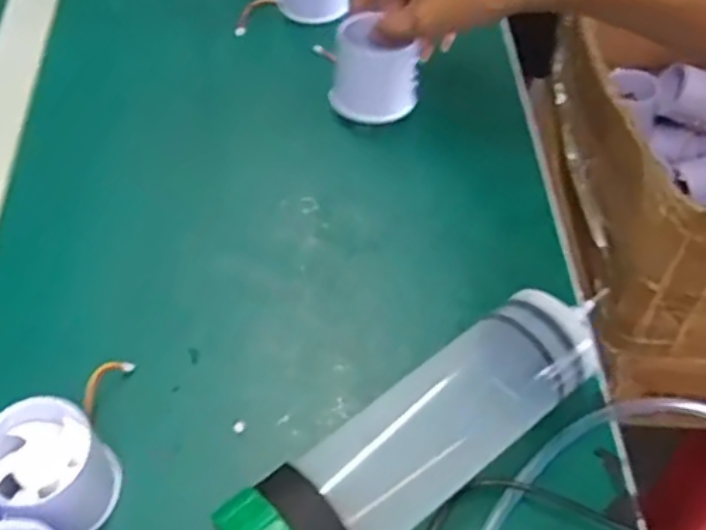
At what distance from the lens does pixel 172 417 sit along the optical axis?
0.417 m

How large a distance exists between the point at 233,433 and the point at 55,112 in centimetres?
28.5

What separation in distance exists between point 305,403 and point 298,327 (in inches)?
1.80

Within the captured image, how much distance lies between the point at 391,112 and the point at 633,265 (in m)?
0.187

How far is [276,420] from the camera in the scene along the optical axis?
41.7 centimetres

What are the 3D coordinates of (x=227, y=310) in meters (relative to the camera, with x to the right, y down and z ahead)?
(-0.071, 0.026, 0.449)

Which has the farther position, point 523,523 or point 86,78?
point 86,78

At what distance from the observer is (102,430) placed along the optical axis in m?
0.413

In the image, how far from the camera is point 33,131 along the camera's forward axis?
0.543 meters

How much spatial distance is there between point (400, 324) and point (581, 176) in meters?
0.265

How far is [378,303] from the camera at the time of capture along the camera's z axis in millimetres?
457

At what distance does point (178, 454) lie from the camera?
405 millimetres

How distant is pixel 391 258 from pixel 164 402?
158mm

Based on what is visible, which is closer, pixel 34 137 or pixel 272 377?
pixel 272 377

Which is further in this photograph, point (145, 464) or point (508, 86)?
point (508, 86)

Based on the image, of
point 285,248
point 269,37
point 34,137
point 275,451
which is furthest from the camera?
point 269,37

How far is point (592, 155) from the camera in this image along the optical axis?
24.33 inches

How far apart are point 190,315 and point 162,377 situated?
0.039m

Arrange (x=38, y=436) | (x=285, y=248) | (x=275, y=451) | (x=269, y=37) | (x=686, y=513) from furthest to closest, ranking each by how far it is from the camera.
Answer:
1. (x=686, y=513)
2. (x=269, y=37)
3. (x=285, y=248)
4. (x=275, y=451)
5. (x=38, y=436)

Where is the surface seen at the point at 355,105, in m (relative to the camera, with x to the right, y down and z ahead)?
(0.001, -0.107, 0.535)

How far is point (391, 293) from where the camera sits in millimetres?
461

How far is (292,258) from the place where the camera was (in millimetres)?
476

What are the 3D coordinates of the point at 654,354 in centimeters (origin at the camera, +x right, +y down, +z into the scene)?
(21.8, 6.5, 60.5)
